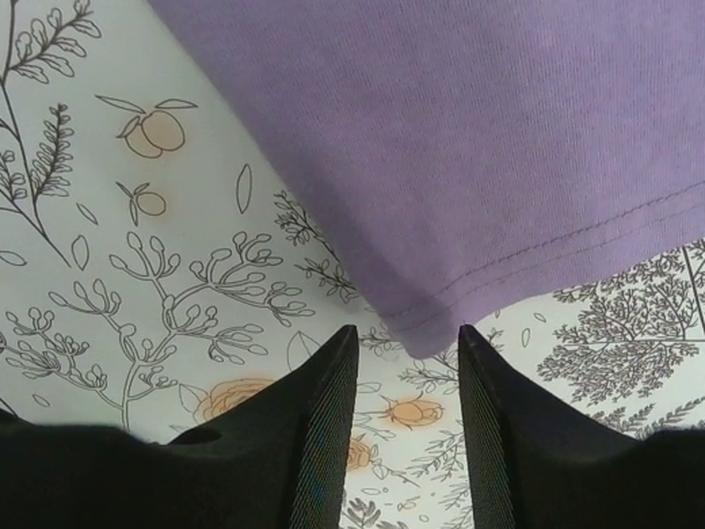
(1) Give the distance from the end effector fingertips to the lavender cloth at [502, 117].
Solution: 64 millimetres
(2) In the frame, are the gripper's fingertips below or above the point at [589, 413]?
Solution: above
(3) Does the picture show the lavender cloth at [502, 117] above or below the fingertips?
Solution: above
